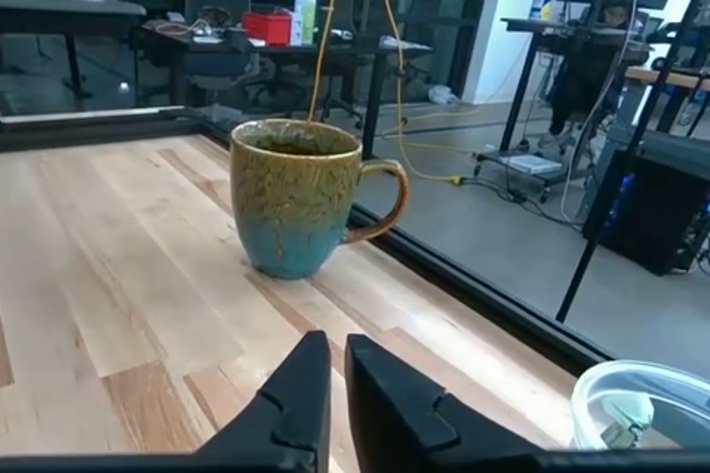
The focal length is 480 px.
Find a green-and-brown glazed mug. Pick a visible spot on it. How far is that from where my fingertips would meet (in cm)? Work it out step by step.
Where the fingertips would meet: pixel (344, 351), depth ≈ 10.9 cm
Green-and-brown glazed mug: pixel (297, 168), depth ≈ 33.8 cm
Ahead = object depth − fingertip depth = 33.8 − 10.9 = 22.9 cm
Right of the fingertips ≈ -1.1 cm
Down from the fingertips ≈ -8.9 cm
Total distance = √(ahead² + right² + down²) = √(22.9² + (-1.1)² + (-8.9)²) = 24.6 cm
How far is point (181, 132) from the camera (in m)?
0.76
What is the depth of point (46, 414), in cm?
26.5
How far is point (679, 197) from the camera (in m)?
2.20
